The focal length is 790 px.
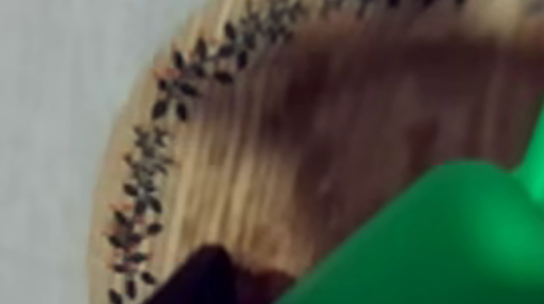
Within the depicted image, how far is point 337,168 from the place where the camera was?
31.0cm

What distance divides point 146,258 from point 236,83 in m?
0.089

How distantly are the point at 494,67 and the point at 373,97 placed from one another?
0.048 m

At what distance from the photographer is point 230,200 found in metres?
0.324

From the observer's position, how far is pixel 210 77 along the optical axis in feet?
1.031

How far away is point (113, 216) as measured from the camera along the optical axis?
1.113 ft

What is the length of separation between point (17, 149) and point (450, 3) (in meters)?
0.211

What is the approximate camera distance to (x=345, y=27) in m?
0.296

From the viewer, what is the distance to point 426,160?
0.300m

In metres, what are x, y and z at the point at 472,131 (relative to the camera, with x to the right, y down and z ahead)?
(0.076, -0.008, 0.293)

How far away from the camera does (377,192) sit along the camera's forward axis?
308mm

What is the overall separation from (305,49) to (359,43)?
0.071ft

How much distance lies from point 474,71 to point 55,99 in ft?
0.612

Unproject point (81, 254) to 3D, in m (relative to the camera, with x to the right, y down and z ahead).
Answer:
(-0.091, 0.048, 0.360)

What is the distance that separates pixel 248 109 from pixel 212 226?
0.173ft

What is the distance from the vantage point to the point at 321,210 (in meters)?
0.315

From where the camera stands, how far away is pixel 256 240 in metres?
0.325

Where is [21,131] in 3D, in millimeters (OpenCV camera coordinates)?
(-119, -8, 358)
